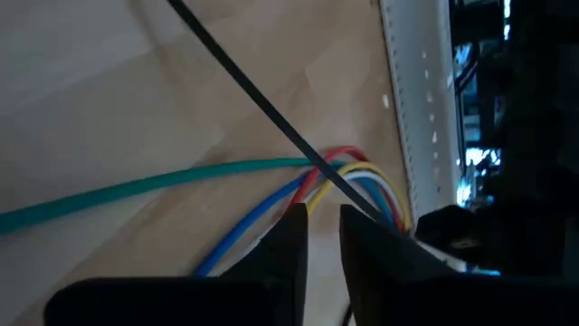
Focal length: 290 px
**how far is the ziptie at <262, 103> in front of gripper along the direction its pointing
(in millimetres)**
52 millimetres.

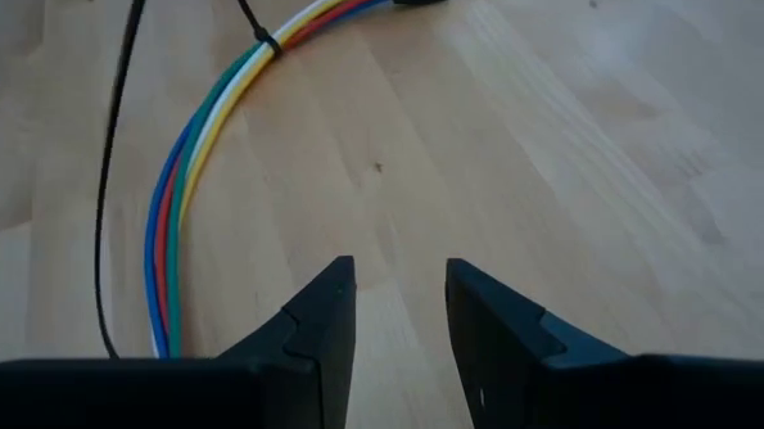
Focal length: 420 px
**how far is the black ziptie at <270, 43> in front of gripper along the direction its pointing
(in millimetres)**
189 millimetres.

